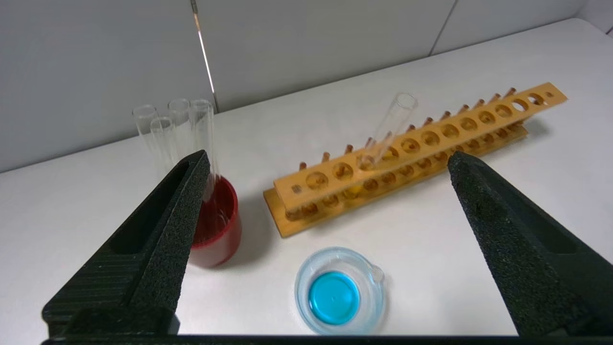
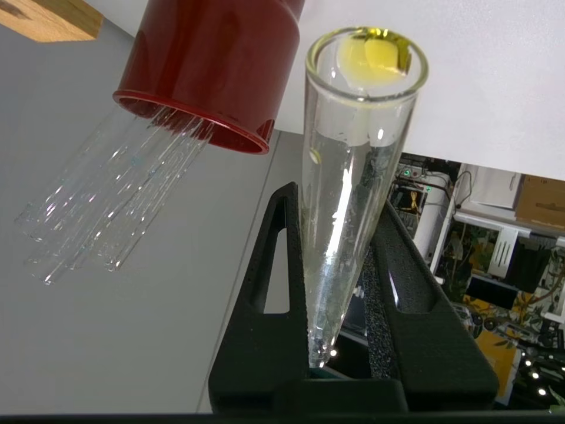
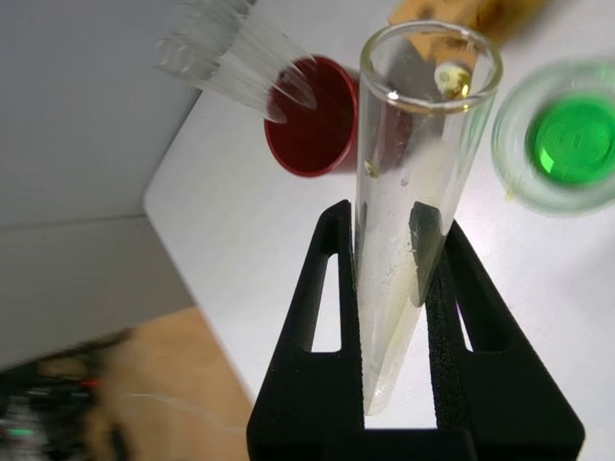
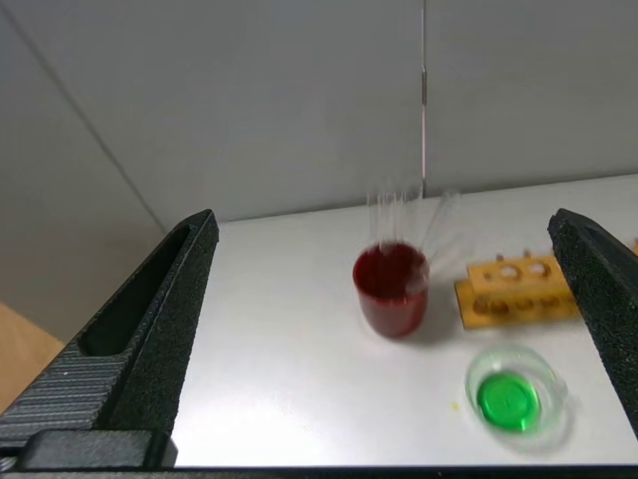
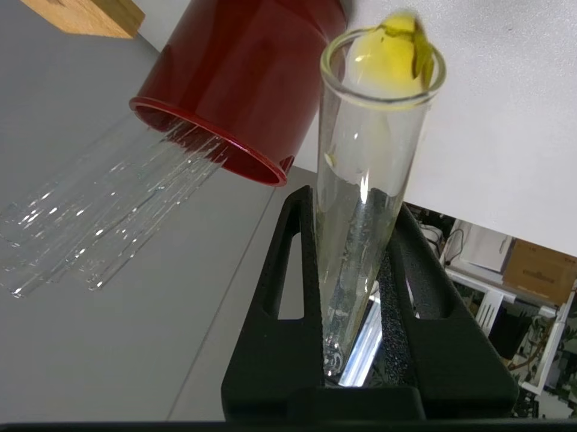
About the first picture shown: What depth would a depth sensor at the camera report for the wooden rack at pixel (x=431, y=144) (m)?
0.368
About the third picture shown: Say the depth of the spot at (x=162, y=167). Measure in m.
0.573
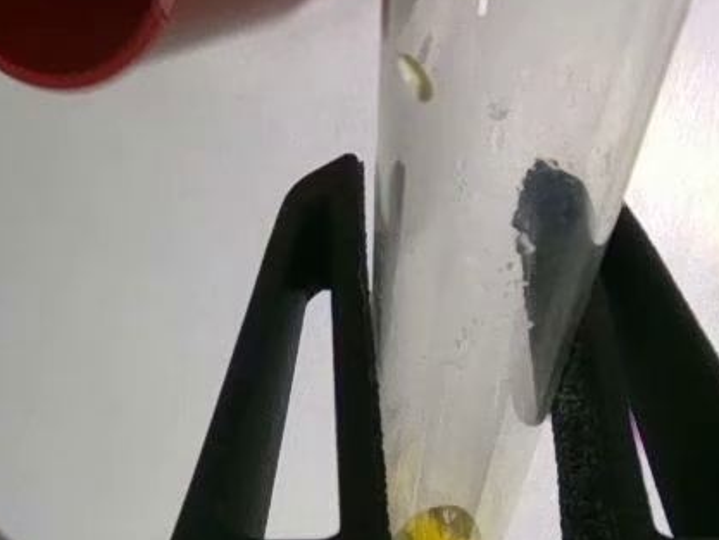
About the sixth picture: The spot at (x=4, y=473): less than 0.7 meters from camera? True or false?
true
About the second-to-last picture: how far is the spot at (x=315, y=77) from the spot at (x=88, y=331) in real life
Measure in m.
0.371
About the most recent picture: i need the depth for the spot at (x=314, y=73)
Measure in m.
0.314
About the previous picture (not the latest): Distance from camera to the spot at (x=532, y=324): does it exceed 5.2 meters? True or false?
false
